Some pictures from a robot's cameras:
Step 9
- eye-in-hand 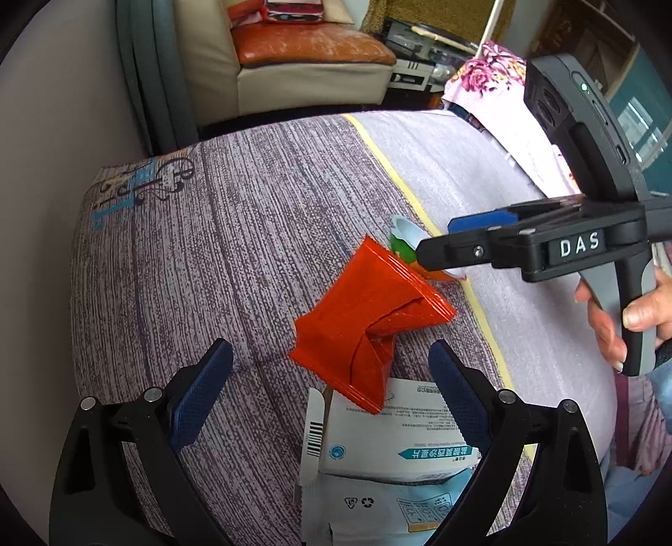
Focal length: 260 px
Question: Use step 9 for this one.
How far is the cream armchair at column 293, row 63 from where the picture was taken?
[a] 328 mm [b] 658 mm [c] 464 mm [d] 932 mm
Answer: [b] 658 mm

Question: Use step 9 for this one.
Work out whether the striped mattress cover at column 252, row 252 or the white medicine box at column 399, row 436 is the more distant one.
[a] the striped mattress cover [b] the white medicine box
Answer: [a] the striped mattress cover

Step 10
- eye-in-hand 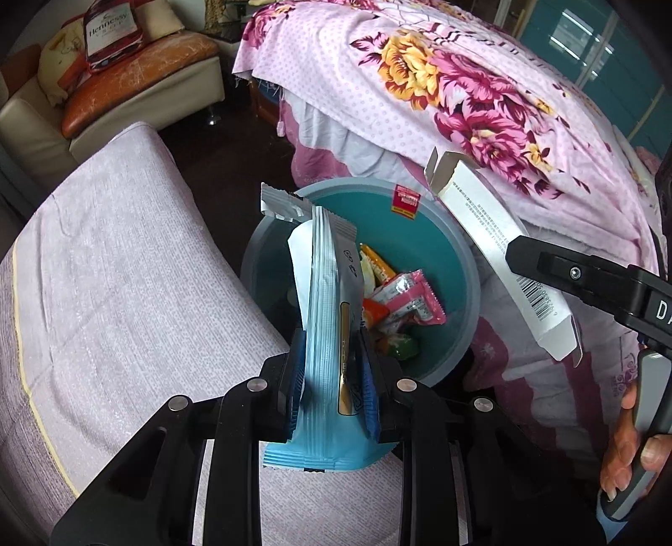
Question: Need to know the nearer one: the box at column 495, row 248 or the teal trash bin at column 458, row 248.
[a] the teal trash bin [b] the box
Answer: [b] the box

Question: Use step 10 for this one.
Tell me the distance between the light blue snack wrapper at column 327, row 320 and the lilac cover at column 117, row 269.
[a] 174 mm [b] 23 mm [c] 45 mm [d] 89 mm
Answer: [a] 174 mm

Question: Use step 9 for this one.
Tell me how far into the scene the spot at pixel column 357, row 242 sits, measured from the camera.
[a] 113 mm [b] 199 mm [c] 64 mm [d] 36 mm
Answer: [b] 199 mm

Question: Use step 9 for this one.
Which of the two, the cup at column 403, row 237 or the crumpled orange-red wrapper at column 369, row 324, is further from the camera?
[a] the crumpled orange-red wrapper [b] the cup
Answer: [b] the cup

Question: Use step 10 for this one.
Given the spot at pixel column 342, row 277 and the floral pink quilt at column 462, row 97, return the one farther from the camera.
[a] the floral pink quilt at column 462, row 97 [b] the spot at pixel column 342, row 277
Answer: [a] the floral pink quilt at column 462, row 97

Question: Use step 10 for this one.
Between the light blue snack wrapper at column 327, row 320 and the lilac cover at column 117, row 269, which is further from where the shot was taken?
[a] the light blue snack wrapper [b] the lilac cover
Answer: [b] the lilac cover

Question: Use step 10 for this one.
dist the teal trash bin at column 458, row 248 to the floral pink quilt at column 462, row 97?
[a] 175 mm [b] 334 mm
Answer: [a] 175 mm

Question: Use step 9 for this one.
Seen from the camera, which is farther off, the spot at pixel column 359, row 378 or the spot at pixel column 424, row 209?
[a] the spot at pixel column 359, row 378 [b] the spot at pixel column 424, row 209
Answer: [b] the spot at pixel column 424, row 209

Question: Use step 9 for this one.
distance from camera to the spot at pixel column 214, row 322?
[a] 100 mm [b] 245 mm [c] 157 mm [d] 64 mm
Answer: [c] 157 mm

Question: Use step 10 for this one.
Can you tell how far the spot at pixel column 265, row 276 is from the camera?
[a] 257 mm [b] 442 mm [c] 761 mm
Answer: [a] 257 mm

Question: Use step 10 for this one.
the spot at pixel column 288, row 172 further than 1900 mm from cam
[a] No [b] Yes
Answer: [a] No

